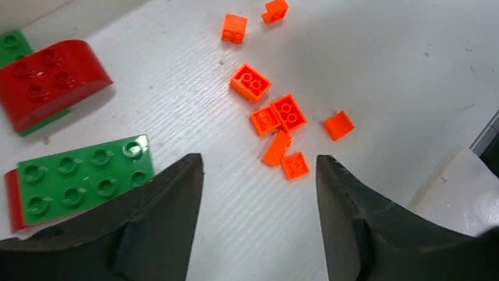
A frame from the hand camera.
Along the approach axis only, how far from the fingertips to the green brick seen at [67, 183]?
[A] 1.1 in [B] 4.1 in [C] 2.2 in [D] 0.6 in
D
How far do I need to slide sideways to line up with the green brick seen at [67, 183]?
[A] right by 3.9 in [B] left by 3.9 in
B
